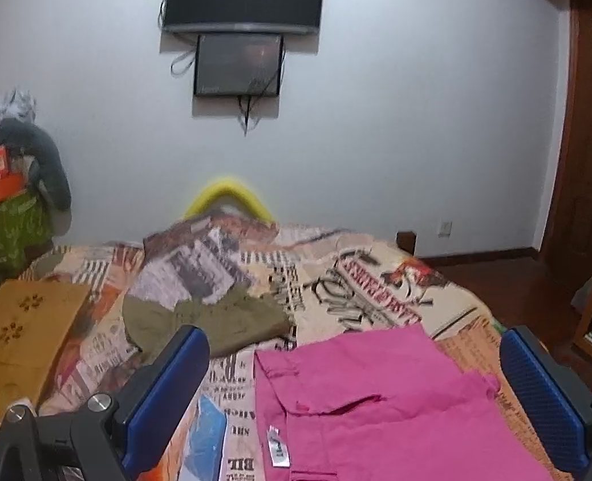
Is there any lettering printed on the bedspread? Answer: Yes, there is.
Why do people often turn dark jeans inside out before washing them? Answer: It helps protect the outer side from fading and wear.
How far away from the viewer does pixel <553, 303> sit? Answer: Around 1.56 m
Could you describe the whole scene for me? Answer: This is a room with a bed covered in a printed spread, where a bright pink garment and an olive-green one are laid out. Two dark screens hang on the pale wall behind it, and a yellow curved object stands out near the far edge of the bed. Blue-padded gripper fingers show at the lower left and right.
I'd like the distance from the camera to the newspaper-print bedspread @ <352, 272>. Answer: Around 0.79 m
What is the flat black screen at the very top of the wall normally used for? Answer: It is normally used for watching shows, films or other video.
